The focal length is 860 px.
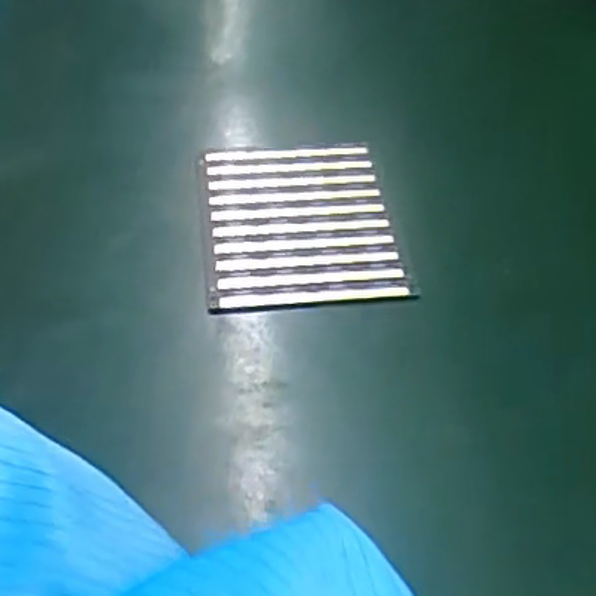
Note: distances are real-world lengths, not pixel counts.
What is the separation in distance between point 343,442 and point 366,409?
0.02m

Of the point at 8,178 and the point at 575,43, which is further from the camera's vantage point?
the point at 575,43

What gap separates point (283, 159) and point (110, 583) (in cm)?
24.2

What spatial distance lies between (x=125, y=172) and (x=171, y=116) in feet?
0.15

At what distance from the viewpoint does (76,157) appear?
1.394ft

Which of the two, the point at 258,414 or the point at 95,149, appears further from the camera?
the point at 95,149

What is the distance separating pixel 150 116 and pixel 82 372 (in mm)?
155

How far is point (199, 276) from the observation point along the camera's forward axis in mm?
362

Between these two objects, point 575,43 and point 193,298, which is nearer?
point 193,298

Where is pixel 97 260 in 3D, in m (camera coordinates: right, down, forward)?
(-0.090, -0.017, 0.384)

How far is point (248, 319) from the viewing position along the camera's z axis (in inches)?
13.74

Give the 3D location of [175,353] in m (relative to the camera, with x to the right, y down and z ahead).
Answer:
(-0.049, 0.022, 0.344)

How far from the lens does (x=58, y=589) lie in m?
0.20

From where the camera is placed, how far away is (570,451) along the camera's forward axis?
0.32m

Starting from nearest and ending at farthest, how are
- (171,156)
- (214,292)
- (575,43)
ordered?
(214,292) → (171,156) → (575,43)

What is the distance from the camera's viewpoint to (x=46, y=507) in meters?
0.22

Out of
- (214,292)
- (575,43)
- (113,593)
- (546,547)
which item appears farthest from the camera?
(575,43)

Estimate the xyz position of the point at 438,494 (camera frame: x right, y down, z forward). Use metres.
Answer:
(0.050, 0.069, 0.310)

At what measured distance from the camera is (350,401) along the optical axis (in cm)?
32.9

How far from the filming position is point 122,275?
14.67 inches

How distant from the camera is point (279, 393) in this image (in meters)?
0.33

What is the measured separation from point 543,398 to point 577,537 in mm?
53

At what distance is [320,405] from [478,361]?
0.215 ft
